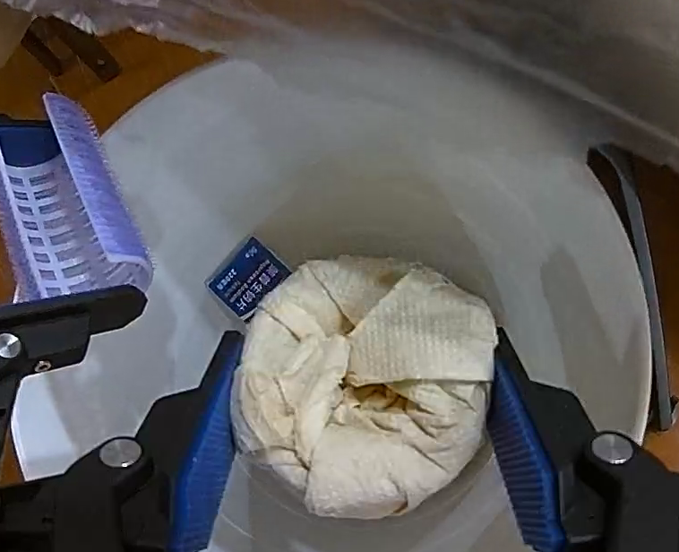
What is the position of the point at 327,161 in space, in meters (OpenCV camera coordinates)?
(-0.005, -0.049, 0.234)

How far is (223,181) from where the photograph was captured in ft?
0.796

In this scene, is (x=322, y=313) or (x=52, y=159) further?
(x=52, y=159)

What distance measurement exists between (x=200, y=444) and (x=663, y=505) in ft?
0.231

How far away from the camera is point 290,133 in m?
0.229

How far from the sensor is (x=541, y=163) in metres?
0.175

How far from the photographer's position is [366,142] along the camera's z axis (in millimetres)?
221

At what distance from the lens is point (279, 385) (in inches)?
4.01

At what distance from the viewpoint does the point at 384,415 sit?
98 mm

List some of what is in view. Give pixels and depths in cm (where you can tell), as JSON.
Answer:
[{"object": "blue-labelled packet", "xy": [250, 287]}, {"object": "crumpled paper wad", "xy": [361, 381], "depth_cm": 10.1}]

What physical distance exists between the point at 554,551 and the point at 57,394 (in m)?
0.230

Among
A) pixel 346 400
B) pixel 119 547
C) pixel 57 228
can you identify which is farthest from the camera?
pixel 57 228

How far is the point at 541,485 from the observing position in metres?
0.073

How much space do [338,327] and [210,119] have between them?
14.5cm

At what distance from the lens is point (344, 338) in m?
0.107

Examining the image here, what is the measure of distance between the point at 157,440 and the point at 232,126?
0.167 meters

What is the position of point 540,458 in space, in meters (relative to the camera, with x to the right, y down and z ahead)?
(0.030, 0.029, 0.078)
